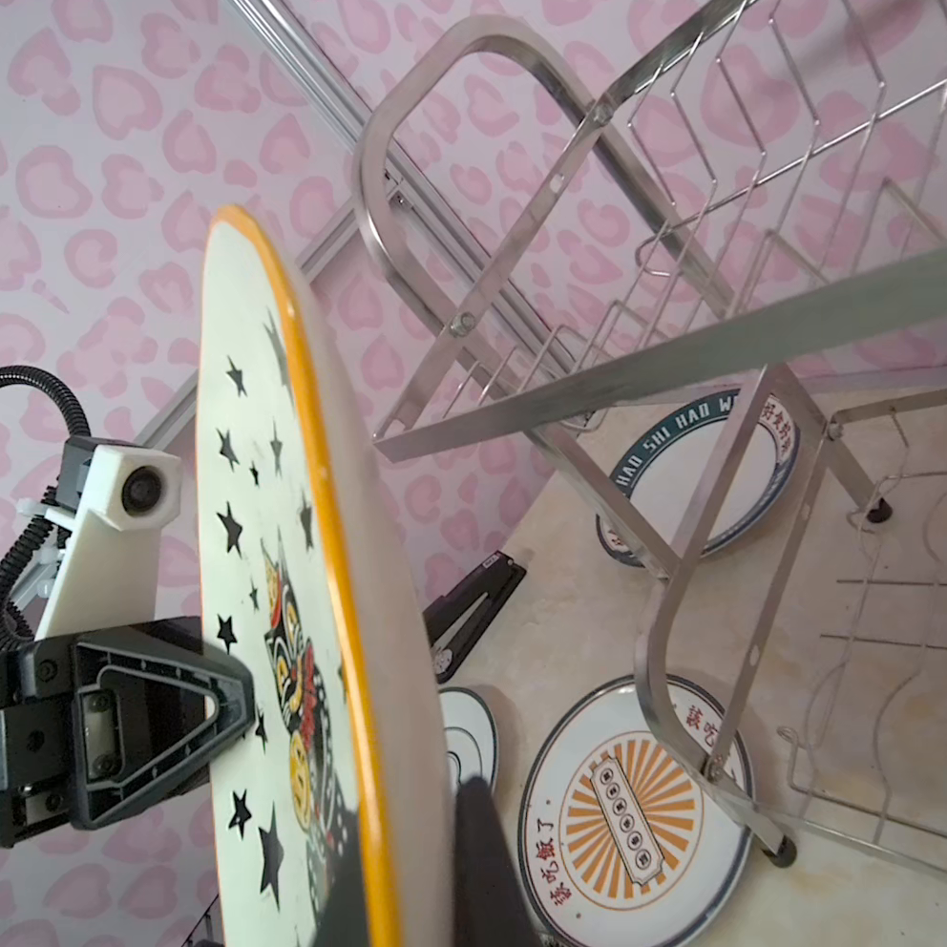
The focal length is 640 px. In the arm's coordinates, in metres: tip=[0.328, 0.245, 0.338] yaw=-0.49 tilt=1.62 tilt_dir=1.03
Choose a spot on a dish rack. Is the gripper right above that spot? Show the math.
Dish rack: pixel (599, 367)
Going straight down, the gripper lands: below the image
Offset right in the image ≈ 0.062 m
Offset up in the image ≈ 0.075 m
Image right, in the arm's axes = (cos(yaw), sin(yaw)) = (cos(-0.49), sin(-0.49)) = (0.882, -0.471)
Image up, in the arm's axes = (-sin(yaw), cos(yaw)) = (0.471, 0.882)
Move = offset right * image right + offset up * image up = 0.062 * (0.882, -0.471) + 0.075 * (0.471, 0.882) = (0.090, 0.037) m
Goal = tip + move = (0.328, 0.245) + (0.090, 0.037) = (0.418, 0.282) m
Distance to move = sqrt(0.090^2 + 0.037^2) = 0.097 m
Lined up (within 0.02 m)? 0.097 >= 0.02, so no
